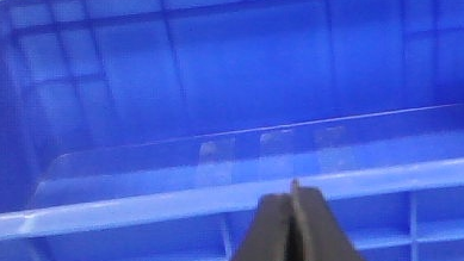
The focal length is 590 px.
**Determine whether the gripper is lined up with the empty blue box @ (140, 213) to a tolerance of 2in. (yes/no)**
no

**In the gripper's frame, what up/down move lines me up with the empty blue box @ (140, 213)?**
down 1.9in

